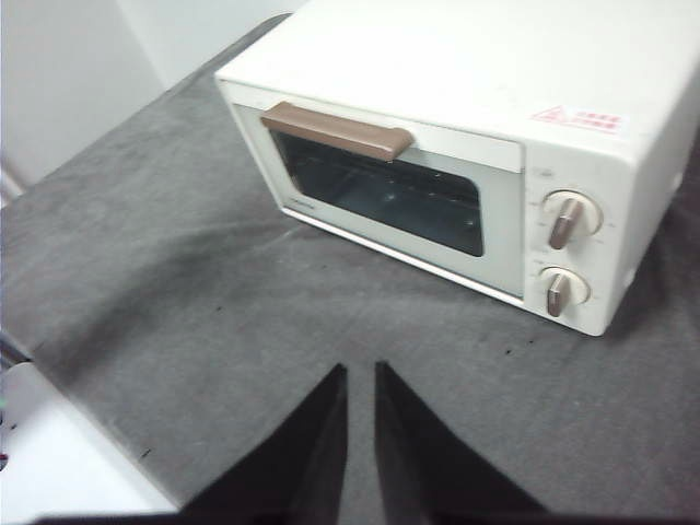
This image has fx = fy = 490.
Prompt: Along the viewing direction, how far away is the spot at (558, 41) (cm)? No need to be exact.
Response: Roughly 35 centimetres.

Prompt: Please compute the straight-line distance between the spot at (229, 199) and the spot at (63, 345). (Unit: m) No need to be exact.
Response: Roughly 0.26 metres.

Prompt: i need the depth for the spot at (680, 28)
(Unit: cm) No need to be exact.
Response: Roughly 33 centimetres.

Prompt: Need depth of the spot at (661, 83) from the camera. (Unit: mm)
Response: Roughly 297 millimetres.

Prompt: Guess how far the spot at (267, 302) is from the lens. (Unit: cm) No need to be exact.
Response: Roughly 53 centimetres.

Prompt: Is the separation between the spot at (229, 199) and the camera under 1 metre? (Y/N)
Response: Y.

